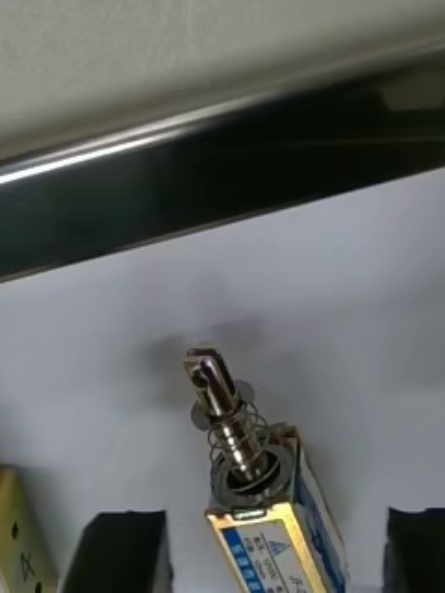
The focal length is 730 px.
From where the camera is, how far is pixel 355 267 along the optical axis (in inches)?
4.16

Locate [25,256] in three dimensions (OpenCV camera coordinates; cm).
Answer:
(-1.9, -0.4, 7.0)

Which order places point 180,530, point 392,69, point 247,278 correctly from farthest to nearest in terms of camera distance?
point 180,530 > point 247,278 > point 392,69

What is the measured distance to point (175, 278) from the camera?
0.106m

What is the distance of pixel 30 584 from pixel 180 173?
9.0 centimetres

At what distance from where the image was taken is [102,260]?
0.342 ft

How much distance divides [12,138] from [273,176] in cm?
4.5

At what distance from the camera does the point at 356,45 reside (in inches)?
3.53

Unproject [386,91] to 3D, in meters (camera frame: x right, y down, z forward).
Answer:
(0.014, -0.018, 0.062)

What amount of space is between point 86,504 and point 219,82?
0.076m

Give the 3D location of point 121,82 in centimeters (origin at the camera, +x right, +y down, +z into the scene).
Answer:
(-1.3, -2.8, 9.2)

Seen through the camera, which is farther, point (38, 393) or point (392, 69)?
point (38, 393)

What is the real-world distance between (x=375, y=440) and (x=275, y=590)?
0.091 feet

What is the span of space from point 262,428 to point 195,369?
1.5cm

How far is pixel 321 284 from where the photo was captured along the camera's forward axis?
10.7cm

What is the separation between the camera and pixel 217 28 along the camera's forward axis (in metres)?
0.088

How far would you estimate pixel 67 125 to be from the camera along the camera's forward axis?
3.75 inches

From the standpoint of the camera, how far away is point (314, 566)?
115mm

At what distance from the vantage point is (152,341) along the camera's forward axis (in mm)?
112

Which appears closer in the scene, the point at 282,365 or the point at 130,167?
the point at 130,167

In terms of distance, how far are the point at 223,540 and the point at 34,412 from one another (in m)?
0.035

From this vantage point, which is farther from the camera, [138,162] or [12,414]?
[12,414]

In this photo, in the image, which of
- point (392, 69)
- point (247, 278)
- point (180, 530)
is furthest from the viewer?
point (180, 530)
